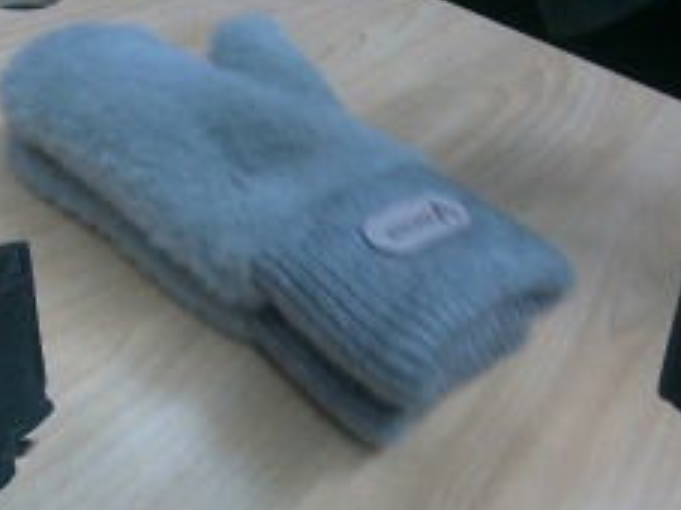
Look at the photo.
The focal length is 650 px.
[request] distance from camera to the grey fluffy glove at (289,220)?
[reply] 19.9cm or so.
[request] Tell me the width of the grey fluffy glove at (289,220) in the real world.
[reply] Probably around 9.0cm.
